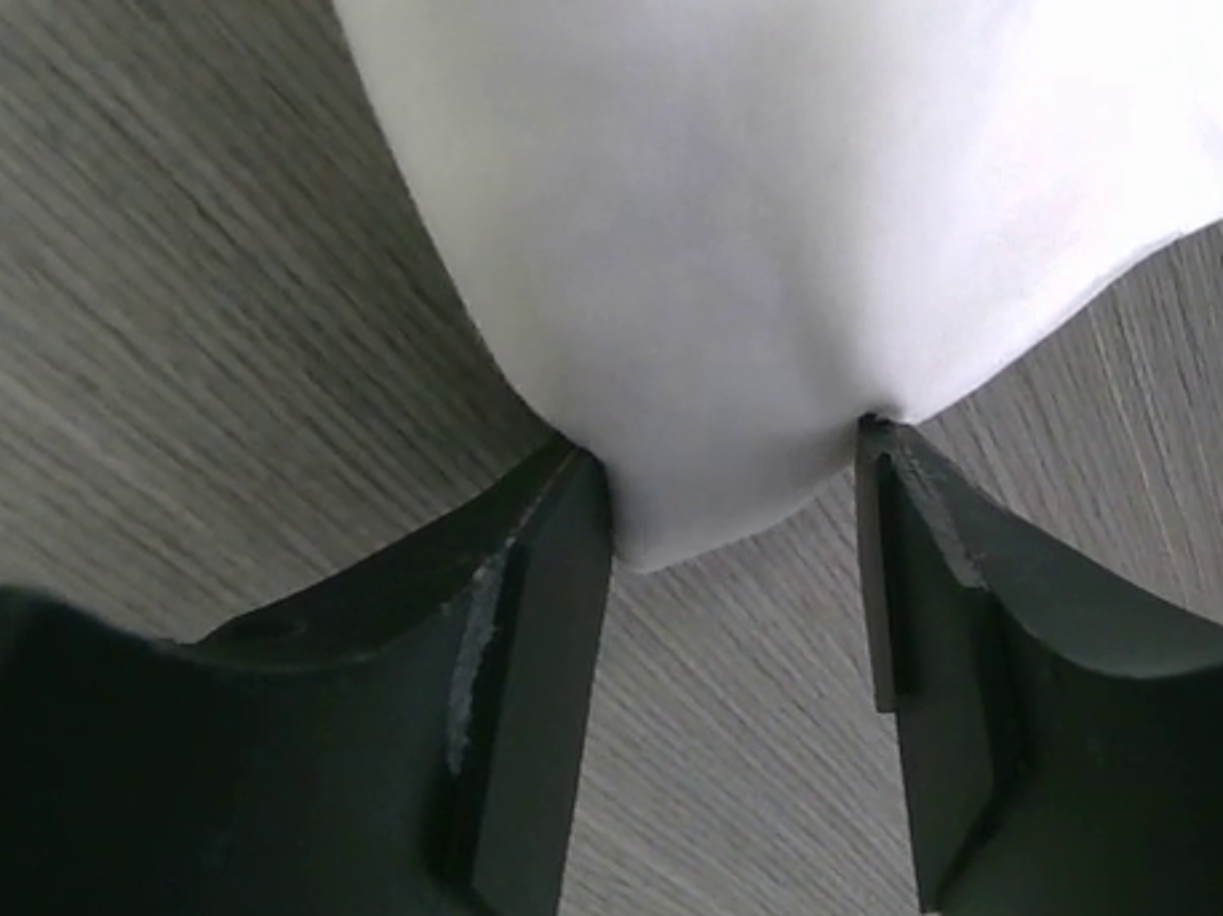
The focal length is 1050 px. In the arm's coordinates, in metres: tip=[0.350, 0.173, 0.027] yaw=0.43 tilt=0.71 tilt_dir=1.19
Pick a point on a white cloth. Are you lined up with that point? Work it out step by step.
White cloth: pixel (807, 25)
Where the gripper would land if lowered vertically: (734, 445)
Offset right in the image ≈ 0.011 m
Offset up in the image ≈ 0.058 m
Image right, in the arm's axes = (cos(yaw), sin(yaw)) = (cos(0.43), sin(0.43)) = (0.909, 0.417)
Image up, in the arm's axes = (-sin(yaw), cos(yaw)) = (-0.417, 0.909)
Move = offset right × image right + offset up × image up = 0.011 × (0.909, 0.417) + 0.058 × (-0.417, 0.909) = (-0.014, 0.057) m
New position = tip + move = (0.350, 0.173) + (-0.014, 0.057) = (0.336, 0.230) m
Distance to move = √((-0.014)² + 0.057²) = 0.059 m
Lined up (within 0.02 m)? 0.059 ≥ 0.02, so no
